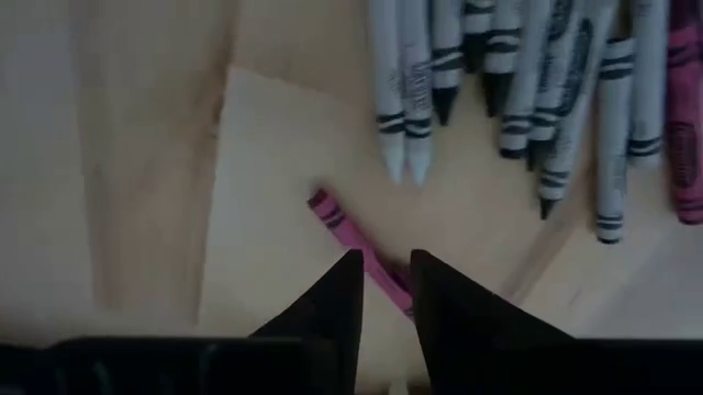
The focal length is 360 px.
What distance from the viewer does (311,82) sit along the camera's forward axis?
0.11 m

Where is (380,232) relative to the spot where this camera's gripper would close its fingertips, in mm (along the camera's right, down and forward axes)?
(0, -5, 36)

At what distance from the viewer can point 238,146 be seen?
125 millimetres

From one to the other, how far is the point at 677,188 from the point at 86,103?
21.0 cm

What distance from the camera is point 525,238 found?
0.15 meters

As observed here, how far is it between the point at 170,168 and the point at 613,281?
0.20m

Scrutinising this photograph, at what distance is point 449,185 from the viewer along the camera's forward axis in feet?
0.44

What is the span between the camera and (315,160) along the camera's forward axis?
128 mm

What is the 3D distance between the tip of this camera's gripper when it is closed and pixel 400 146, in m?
0.04

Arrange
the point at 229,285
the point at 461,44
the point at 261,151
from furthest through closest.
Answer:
the point at 229,285, the point at 261,151, the point at 461,44

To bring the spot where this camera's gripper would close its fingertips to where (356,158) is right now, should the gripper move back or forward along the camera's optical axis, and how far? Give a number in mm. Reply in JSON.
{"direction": "forward", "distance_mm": 19}

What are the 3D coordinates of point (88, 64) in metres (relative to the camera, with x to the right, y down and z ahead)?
(-0.082, -0.042, 0.109)

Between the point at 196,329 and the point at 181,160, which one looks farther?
the point at 196,329

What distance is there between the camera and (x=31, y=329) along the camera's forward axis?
0.17 meters

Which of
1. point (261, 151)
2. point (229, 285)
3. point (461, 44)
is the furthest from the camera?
point (229, 285)

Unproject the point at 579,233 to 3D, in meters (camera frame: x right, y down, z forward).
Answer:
(0.093, 0.014, 0.147)

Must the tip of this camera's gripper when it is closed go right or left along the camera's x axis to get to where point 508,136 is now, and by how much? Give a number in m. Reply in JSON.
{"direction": "right", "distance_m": 0.040}

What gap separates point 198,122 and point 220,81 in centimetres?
1.7

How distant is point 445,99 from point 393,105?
0.02m

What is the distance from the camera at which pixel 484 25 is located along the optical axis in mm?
100

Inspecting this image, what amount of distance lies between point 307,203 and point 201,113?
48 mm

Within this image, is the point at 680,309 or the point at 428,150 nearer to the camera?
the point at 428,150

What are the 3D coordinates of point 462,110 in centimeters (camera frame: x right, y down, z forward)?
(3.6, -2.9, 11.8)

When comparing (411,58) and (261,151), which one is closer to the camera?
(411,58)

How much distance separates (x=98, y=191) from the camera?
13.3cm

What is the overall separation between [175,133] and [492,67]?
10.5cm

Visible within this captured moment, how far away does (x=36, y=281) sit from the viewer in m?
0.16
